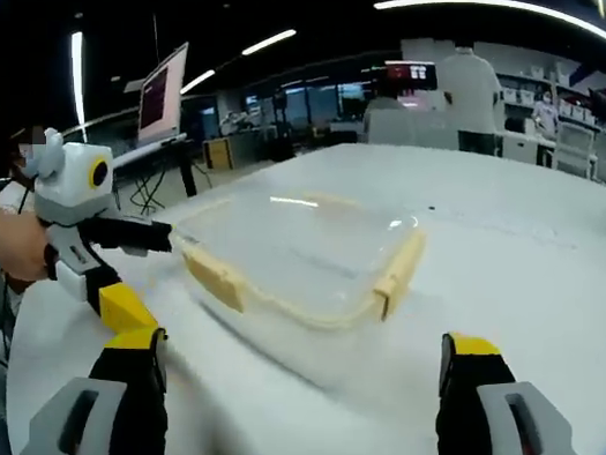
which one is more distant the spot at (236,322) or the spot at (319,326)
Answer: the spot at (236,322)
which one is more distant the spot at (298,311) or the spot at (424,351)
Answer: the spot at (424,351)
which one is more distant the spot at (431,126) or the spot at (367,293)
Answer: the spot at (431,126)
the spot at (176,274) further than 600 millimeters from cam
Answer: no
